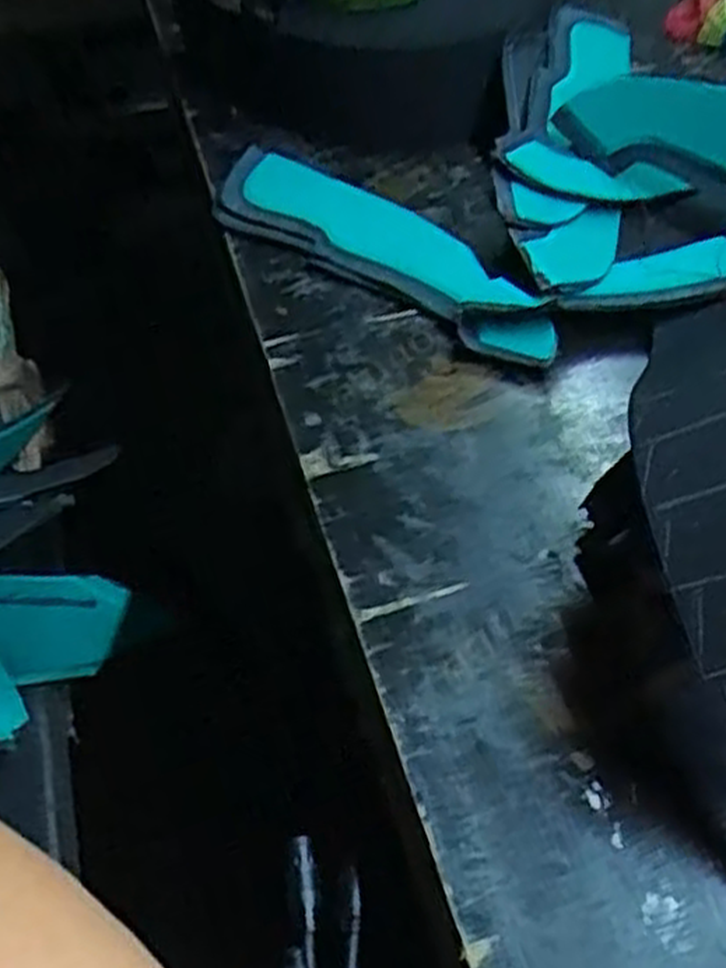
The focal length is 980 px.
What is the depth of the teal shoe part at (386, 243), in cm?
54.8
